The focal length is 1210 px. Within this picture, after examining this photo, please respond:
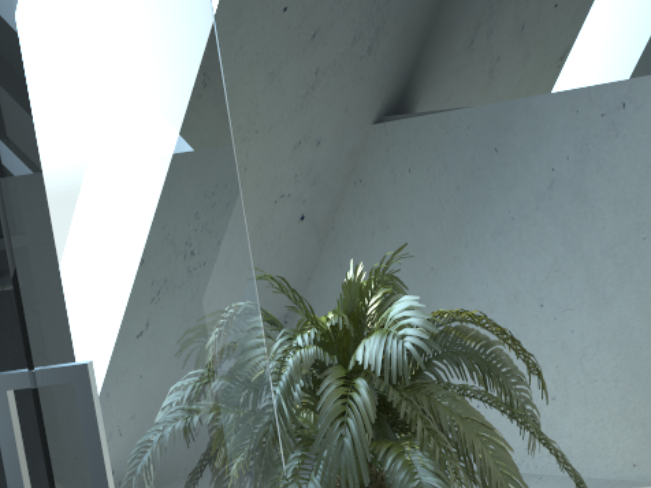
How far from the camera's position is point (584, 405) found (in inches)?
152

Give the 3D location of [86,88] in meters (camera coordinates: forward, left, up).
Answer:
(1.12, 0.22, 0.14)

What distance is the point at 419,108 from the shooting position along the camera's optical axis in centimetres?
426

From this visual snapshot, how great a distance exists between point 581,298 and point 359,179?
0.94 meters

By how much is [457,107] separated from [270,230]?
76 centimetres

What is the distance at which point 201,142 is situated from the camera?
63.4 inches

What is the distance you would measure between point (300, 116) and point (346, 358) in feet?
3.55

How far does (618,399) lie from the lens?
3.78m

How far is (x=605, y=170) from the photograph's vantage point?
12.1 ft

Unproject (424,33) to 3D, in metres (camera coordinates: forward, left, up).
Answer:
(4.17, -0.33, 0.71)

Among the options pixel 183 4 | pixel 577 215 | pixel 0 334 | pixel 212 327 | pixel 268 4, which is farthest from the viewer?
pixel 577 215

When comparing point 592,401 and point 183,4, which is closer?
point 183,4

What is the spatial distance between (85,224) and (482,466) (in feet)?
6.61

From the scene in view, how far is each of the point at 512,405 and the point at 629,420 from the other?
728mm

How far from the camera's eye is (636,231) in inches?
144

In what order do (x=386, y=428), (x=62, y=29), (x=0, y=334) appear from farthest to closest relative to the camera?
(x=386, y=428)
(x=0, y=334)
(x=62, y=29)

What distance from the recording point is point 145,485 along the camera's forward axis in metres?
1.11

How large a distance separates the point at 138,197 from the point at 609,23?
9.16 ft

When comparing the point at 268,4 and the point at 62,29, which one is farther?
the point at 268,4

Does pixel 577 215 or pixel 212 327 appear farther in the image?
pixel 577 215

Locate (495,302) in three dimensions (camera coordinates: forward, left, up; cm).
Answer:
(402, -56, -20)

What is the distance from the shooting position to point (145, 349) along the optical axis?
1.18 metres

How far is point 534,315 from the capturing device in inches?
155
